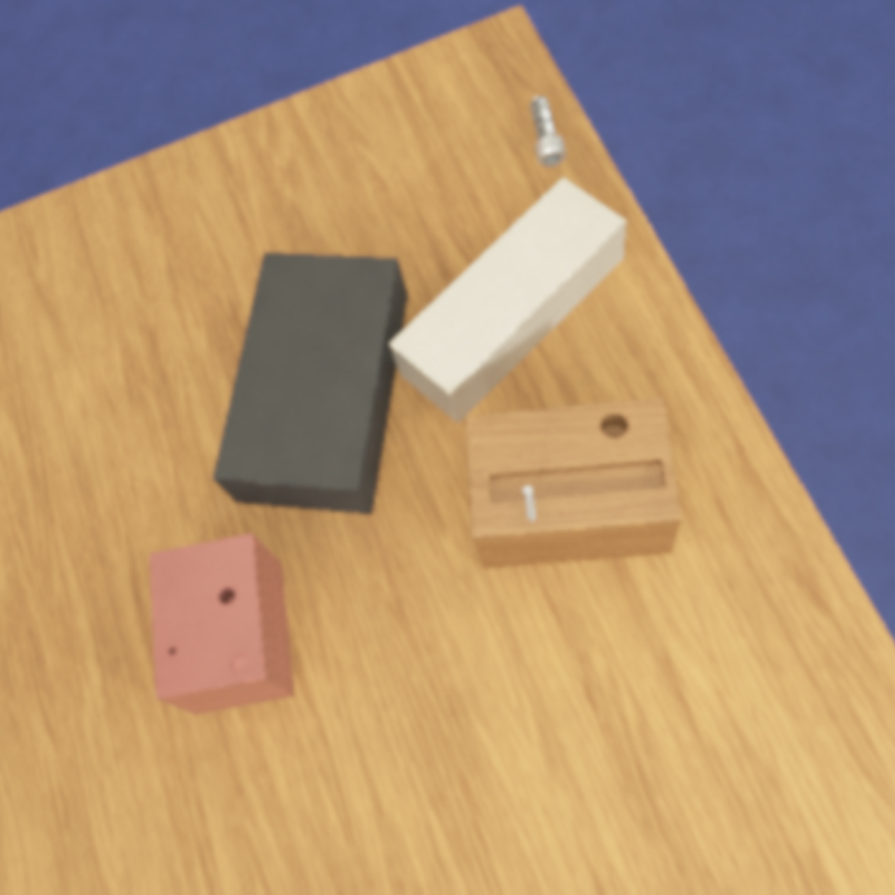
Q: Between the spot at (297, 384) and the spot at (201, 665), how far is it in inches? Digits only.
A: 9
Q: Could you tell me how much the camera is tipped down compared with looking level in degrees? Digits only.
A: 67
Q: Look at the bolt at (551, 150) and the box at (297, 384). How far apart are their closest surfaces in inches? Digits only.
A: 6
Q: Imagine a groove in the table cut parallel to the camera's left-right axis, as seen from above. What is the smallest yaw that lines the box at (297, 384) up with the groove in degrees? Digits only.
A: 83
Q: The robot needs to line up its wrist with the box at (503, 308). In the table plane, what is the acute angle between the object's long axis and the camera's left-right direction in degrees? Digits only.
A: 46
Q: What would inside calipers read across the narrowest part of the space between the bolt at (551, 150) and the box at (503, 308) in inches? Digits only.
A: 2
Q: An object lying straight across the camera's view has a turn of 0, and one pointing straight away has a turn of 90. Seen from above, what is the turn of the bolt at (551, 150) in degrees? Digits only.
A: 81
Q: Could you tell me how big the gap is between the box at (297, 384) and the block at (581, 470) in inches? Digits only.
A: 3
